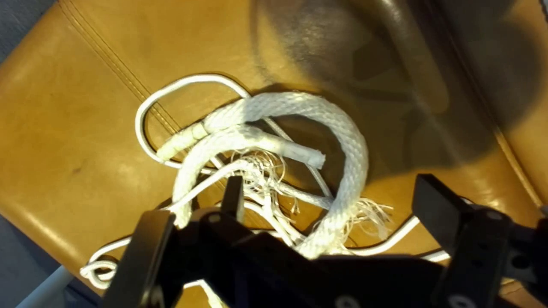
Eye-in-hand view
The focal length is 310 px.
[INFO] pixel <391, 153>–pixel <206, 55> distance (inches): 6.7
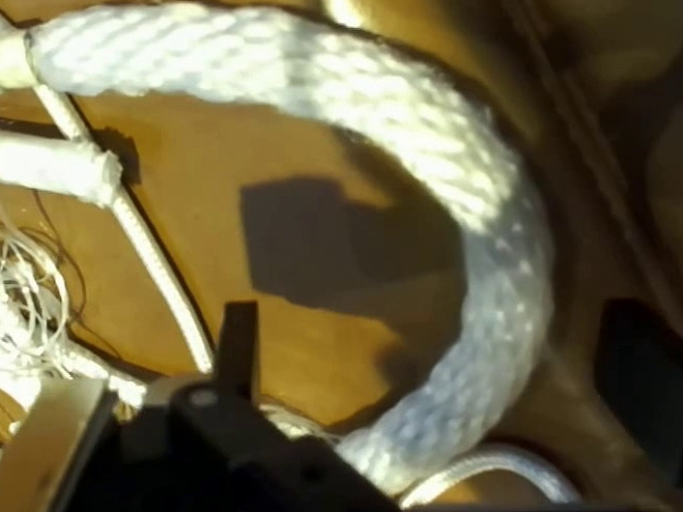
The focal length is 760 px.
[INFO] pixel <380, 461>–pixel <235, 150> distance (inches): 3.4
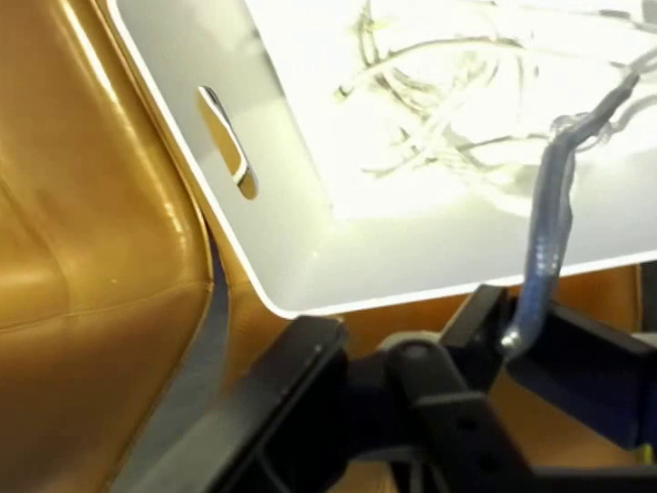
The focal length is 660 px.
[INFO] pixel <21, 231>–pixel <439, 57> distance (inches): 20.6
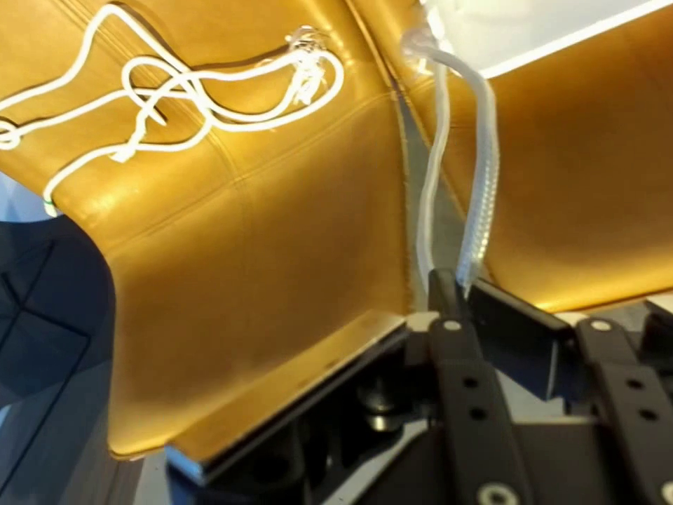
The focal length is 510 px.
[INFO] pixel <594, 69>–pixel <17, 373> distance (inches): 93.8
